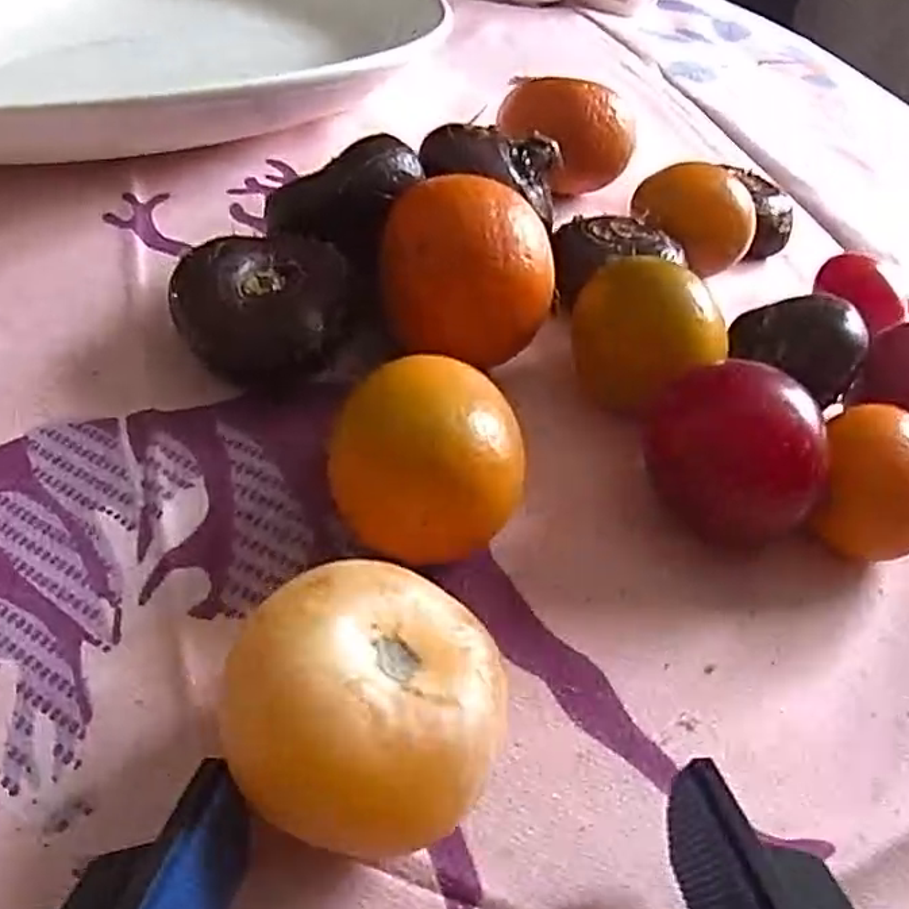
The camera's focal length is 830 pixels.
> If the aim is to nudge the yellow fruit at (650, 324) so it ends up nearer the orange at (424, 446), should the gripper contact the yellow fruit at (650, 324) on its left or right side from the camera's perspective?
right
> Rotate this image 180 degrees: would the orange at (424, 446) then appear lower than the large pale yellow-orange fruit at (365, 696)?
yes
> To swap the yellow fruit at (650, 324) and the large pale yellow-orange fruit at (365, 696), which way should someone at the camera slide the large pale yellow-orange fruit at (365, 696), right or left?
right
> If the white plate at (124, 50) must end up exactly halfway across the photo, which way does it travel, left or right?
right
